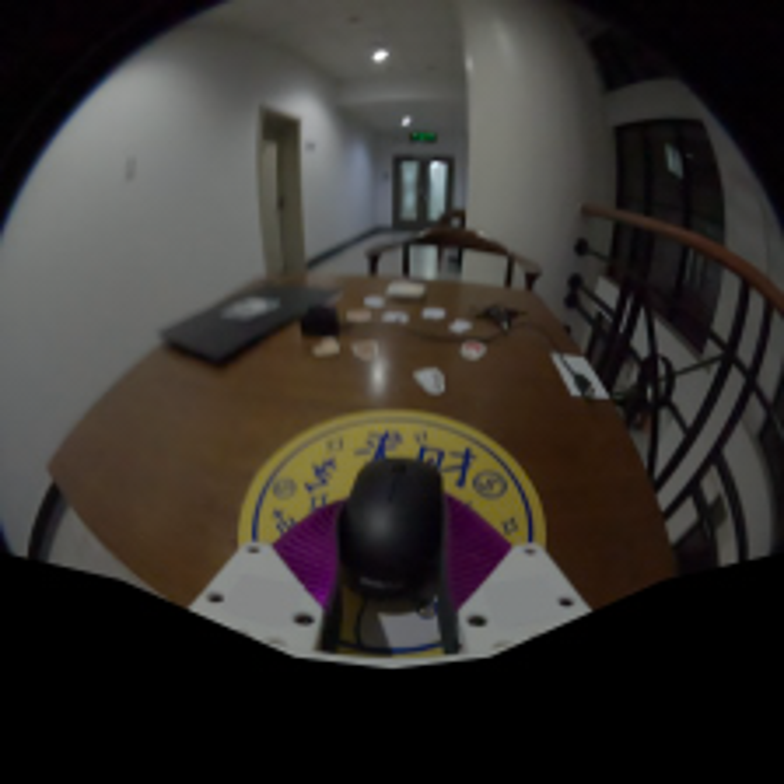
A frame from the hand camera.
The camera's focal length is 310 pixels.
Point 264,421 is 0 mm above the table.
